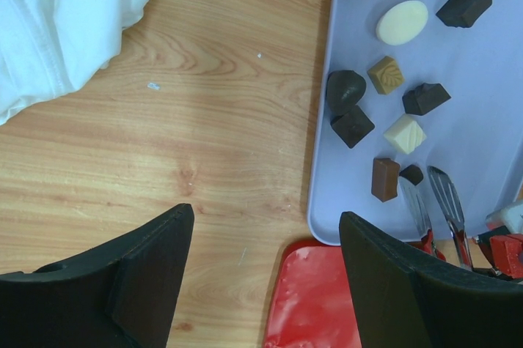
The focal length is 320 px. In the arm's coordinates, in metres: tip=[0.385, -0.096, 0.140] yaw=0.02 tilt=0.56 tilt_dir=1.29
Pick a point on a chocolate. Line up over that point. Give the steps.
Chocolate: at (428, 95)
Spot straight below the gripper: (240, 147)
Offset right in the image ≈ 0.145 m
Offset up in the image ≈ 0.045 m
Image right, in the arm's axes = (cos(yaw), sin(yaw)) = (cos(0.02), sin(0.02)) = (1.000, 0.020)
Image up, in the arm's axes = (-sin(yaw), cos(yaw)) = (-0.020, 1.000)
Move = offset right × image right + offset up × image up = 0.145 × (1.000, 0.020) + 0.045 × (-0.020, 1.000) = (0.144, 0.048) m
Target = tip + move = (0.385, -0.096) + (0.144, 0.048) = (0.529, -0.048) m
Distance to move = √(0.144² + 0.048²) = 0.152 m
Lined up before moving (within 0.02 m)? 0.152 ≥ 0.02, so no
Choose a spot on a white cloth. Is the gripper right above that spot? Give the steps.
White cloth: at (33, 43)
Spot straight below the gripper: (240, 147)
Offset right in the image ≈ -0.115 m
Offset up in the image ≈ 0.075 m
Image right, in the arm's axes = (cos(yaw), sin(yaw)) = (cos(0.02), sin(0.02)) = (1.000, 0.020)
Image up, in the arm's axes = (-sin(yaw), cos(yaw)) = (-0.020, 1.000)
Move = offset right × image right + offset up × image up = -0.115 × (1.000, 0.020) + 0.075 × (-0.020, 1.000) = (-0.117, 0.073) m
Target = tip + move = (0.385, -0.096) + (-0.117, 0.073) = (0.268, -0.023) m
Distance to move = √((-0.117)² + 0.073²) = 0.138 m
Lined up (within 0.02 m)? 0.138 ≥ 0.02, so no
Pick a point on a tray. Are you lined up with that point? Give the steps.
Tray: at (499, 61)
Spot straight below the gripper: (240, 147)
Offset right in the image ≈ 0.224 m
Offset up in the image ≈ 0.073 m
Image right, in the arm's axes = (cos(yaw), sin(yaw)) = (cos(0.02), sin(0.02)) = (1.000, 0.020)
Image up, in the arm's axes = (-sin(yaw), cos(yaw)) = (-0.020, 1.000)
Move = offset right × image right + offset up × image up = 0.224 × (1.000, 0.020) + 0.073 × (-0.020, 1.000) = (0.223, 0.077) m
Target = tip + move = (0.385, -0.096) + (0.223, 0.077) = (0.608, -0.019) m
Distance to move = √(0.223² + 0.077²) = 0.236 m
Lined up (within 0.02 m)? 0.236 ≥ 0.02, so no
